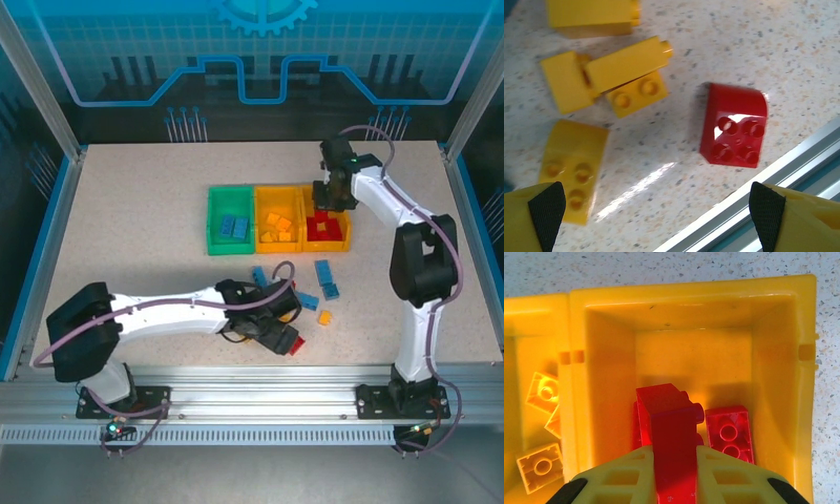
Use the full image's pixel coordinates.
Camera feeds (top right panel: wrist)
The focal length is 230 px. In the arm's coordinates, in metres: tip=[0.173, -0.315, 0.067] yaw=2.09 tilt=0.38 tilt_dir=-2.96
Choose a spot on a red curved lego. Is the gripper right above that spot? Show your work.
Red curved lego: at (735, 125)
Going straight down, the gripper lands at: (646, 154)
Offset right in the image ~ 0.050 m
Offset up in the image ~ 0.022 m
Image right, in the arm's axes = (cos(yaw), sin(yaw)) = (cos(2.09), sin(2.09)) = (-0.496, 0.868)
Image up, in the arm's axes = (-sin(yaw), cos(yaw)) = (-0.868, -0.496)
Move = offset right * image right + offset up * image up = 0.050 * (-0.496, 0.868) + 0.022 * (-0.868, -0.496) = (-0.044, 0.032) m
Goal = tip + move = (0.173, -0.315) + (-0.044, 0.032) = (0.129, -0.283) m
Length of the move = sqrt((-0.044)**2 + 0.032**2) = 0.054 m
Lined up (within 0.02 m)? 0.054 >= 0.02, so no
